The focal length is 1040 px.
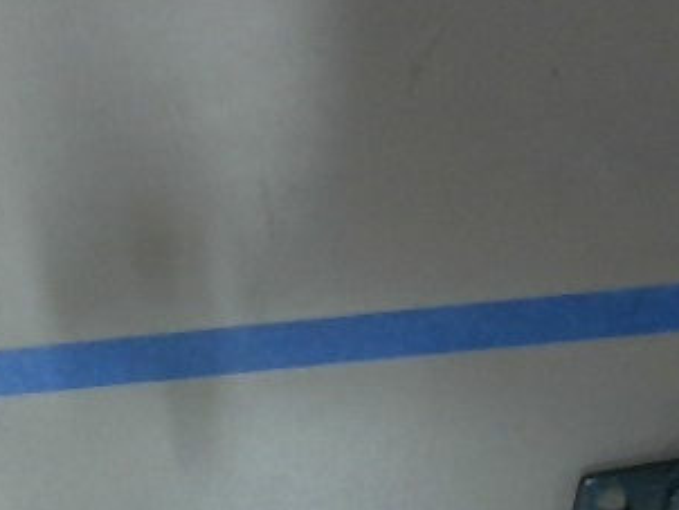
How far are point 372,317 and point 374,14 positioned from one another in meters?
0.057

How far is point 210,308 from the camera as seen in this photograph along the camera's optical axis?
20.4 centimetres

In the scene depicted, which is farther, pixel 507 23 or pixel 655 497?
pixel 655 497

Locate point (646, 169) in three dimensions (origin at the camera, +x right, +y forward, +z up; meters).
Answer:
(0.057, 0.196, 0.016)

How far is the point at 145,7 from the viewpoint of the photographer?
0.619 ft

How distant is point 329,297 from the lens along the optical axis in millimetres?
203

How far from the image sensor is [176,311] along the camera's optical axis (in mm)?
204

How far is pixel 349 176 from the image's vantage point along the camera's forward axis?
0.646 feet

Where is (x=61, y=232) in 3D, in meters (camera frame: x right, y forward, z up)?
(-0.053, 0.200, 0.004)

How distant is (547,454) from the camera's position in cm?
21.3

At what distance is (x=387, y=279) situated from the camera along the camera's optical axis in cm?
20.2

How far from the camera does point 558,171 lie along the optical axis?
0.197 meters

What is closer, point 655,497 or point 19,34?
point 19,34

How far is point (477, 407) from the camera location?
0.688 ft

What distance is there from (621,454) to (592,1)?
0.295ft

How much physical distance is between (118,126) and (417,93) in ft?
0.182

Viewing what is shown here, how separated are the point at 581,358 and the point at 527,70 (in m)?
0.057

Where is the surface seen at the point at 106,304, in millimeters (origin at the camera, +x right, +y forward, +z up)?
(-46, 204, -10)

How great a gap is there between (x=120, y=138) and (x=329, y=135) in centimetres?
3.9

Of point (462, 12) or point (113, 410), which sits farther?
point (113, 410)
